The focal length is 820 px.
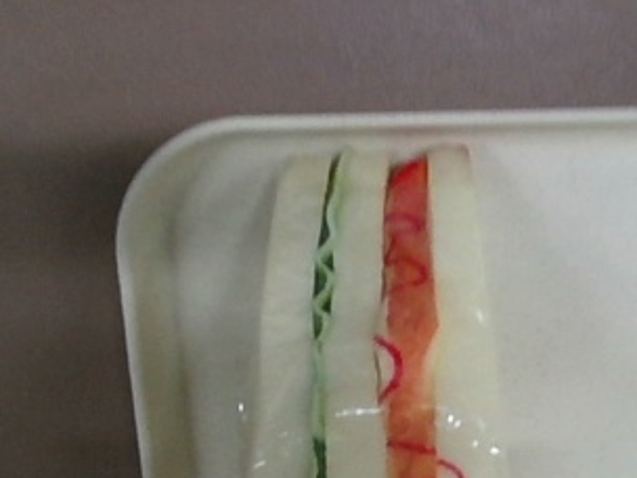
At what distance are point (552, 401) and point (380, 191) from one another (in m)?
0.080

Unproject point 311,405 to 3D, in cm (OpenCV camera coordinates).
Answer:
(-0.1, 3.6, 17.4)

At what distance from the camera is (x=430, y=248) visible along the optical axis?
198 mm

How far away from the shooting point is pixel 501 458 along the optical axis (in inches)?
9.09

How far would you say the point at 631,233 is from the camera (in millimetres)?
217

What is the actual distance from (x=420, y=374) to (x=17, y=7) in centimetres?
13.9

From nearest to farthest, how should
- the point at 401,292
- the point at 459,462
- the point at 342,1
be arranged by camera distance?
the point at 459,462
the point at 401,292
the point at 342,1

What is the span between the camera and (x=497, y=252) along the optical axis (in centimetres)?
22.1

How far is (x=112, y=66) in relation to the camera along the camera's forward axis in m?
0.221

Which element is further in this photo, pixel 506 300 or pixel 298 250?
pixel 506 300

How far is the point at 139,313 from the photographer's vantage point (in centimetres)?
22.5

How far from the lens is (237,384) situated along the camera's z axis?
0.231 meters

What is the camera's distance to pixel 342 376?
0.583 feet

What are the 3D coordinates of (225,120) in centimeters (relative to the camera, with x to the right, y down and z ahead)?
(-2.4, -3.1, 22.0)

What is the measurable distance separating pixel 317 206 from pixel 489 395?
6.7cm

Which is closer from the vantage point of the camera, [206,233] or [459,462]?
[459,462]

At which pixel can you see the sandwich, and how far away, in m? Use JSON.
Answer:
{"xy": [374, 455], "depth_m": 0.165}
